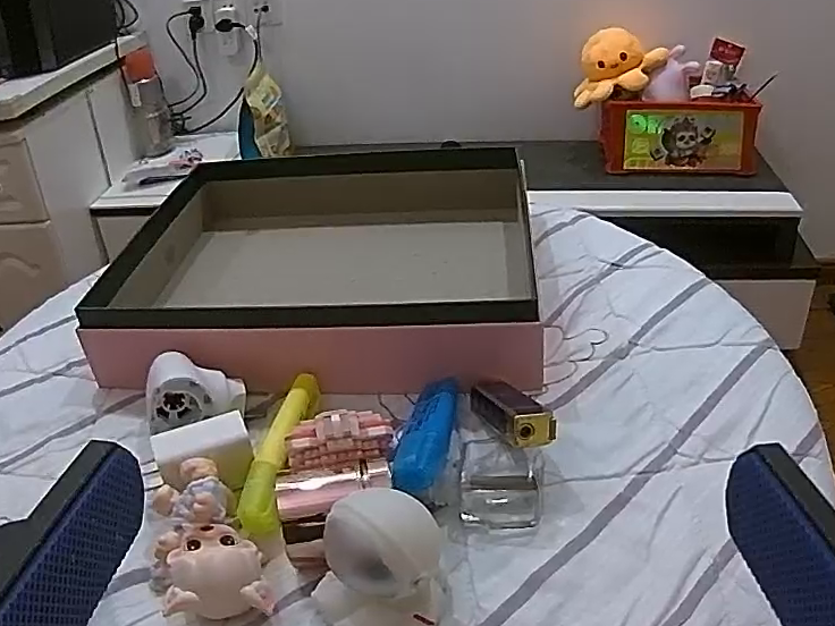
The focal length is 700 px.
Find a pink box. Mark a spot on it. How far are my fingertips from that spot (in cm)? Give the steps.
Where the fingertips would meet: at (435, 445), depth: about 12.9 cm
Pink box: at (377, 270), depth: about 50.8 cm
Forward = object depth - fingertip depth = 50.8 - 12.9 = 37.9 cm
Right of the fingertips: about -3.9 cm
Down from the fingertips: about -2.4 cm
Straight-line distance = sqrt(forward^2 + right^2 + down^2) = sqrt(37.9^2 + (-3.9)^2 + (-2.4)^2) = 38.2 cm
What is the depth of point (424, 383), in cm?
38.5
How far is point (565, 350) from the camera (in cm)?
40.9
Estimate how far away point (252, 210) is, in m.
0.589
